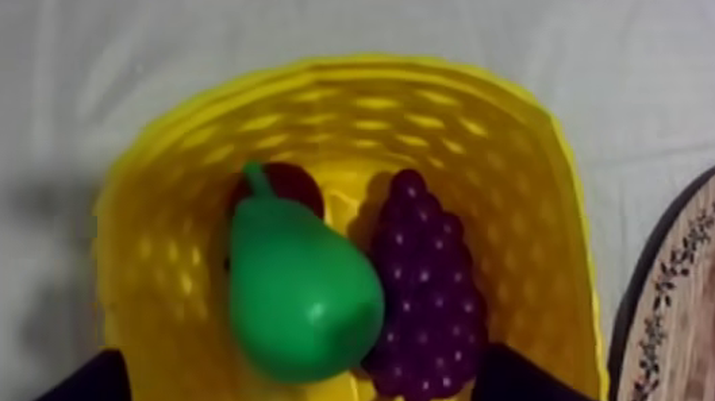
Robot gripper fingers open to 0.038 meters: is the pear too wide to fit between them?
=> Yes.
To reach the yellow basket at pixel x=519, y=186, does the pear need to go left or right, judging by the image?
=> Right.
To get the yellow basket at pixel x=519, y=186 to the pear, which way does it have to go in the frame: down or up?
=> Down.
